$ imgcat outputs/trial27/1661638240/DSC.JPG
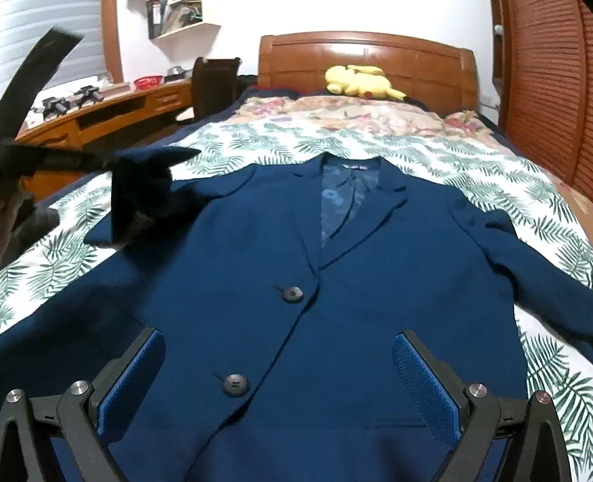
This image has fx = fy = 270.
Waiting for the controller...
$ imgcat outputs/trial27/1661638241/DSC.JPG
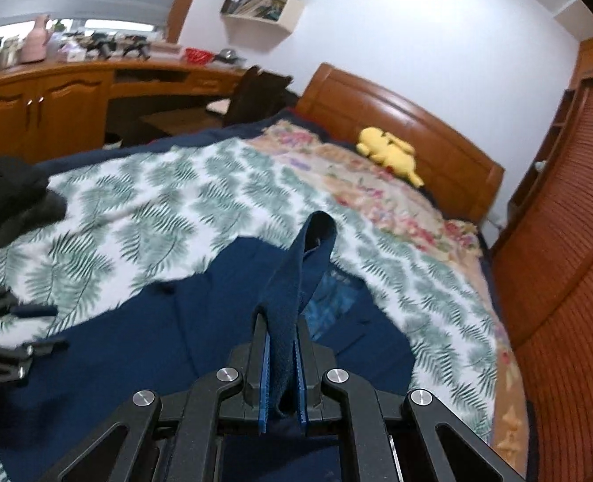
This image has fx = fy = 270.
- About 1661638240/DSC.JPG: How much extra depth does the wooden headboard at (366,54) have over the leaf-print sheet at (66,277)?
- around 111.9 cm
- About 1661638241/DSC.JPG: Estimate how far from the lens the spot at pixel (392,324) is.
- around 52.9 cm
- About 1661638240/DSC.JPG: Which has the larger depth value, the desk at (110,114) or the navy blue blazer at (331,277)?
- the desk
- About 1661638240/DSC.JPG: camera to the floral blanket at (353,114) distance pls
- around 122.0 cm
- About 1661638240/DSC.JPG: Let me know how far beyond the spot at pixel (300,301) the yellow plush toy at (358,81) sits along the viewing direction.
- around 108.7 cm
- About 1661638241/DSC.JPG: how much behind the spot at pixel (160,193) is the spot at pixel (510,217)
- around 86.7 cm
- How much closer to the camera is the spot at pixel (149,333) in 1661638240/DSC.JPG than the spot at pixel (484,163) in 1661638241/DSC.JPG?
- 135.9 cm
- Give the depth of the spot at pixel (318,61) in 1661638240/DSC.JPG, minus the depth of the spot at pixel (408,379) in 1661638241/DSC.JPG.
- 108.0 cm
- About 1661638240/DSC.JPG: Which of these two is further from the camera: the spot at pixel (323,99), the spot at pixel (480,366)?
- the spot at pixel (323,99)
